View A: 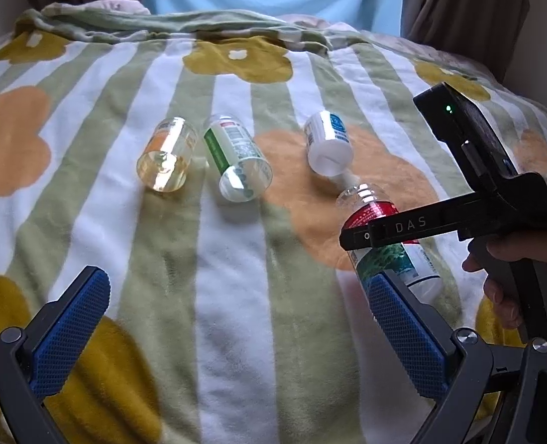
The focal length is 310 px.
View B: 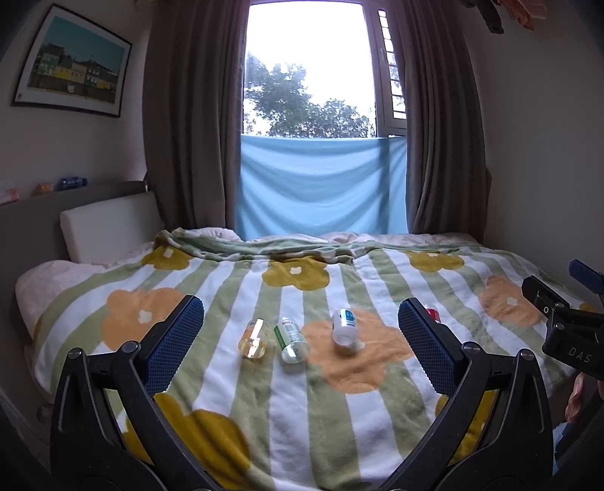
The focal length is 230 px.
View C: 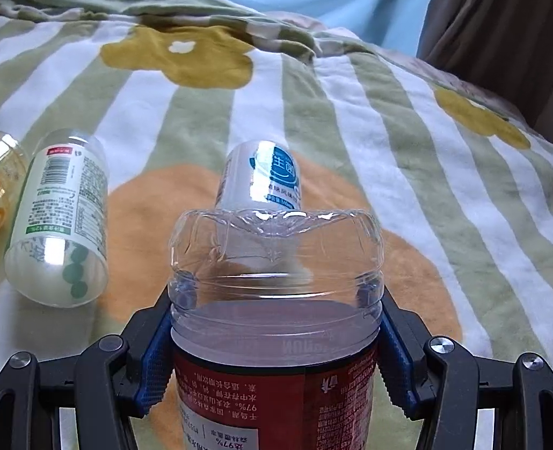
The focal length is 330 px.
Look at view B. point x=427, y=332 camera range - 8 centimetres
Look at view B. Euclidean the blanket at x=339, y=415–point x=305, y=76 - 164 centimetres
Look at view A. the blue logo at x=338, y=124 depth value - 40 centimetres
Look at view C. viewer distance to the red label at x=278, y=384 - 7 centimetres
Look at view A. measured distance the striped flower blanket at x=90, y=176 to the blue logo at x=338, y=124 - 34 centimetres
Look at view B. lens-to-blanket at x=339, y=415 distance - 31 centimetres
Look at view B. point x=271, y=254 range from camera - 99 centimetres
